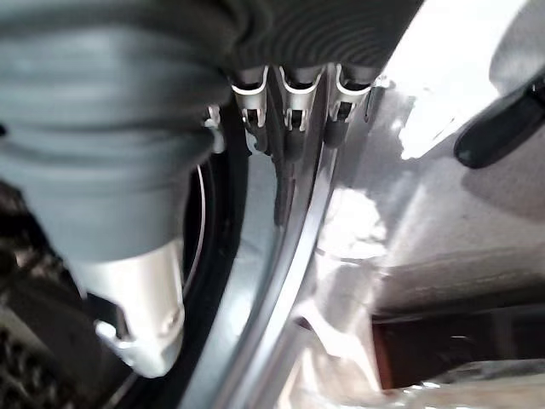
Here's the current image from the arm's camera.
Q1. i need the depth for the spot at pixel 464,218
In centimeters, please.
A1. Roughly 52.7 cm from the viewpoint.

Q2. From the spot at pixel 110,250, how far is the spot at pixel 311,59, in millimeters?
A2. Straight line: 71 mm.

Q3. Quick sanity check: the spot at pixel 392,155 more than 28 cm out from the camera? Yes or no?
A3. yes

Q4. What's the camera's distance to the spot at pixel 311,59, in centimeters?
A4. About 7.2 cm from the camera.

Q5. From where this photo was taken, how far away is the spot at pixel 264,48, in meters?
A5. Somewhere near 0.066 m.

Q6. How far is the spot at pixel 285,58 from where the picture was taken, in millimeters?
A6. Somewhere near 71 mm.

